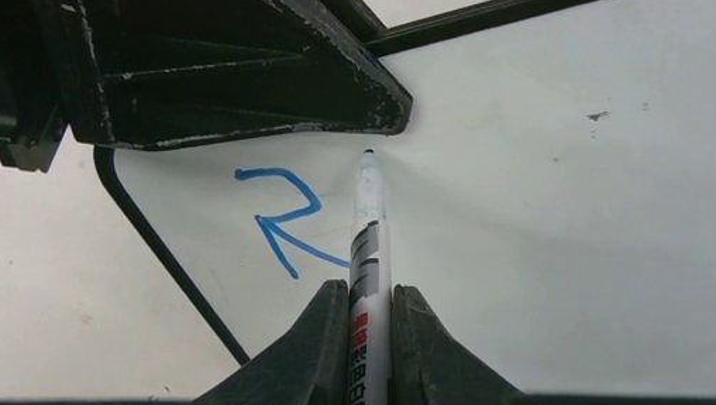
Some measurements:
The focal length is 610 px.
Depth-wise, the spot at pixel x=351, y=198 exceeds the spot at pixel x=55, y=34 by 69 millimetres.
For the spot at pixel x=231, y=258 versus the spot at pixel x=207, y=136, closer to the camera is the spot at pixel x=207, y=136.
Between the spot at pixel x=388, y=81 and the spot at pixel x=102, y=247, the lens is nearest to the spot at pixel x=388, y=81.
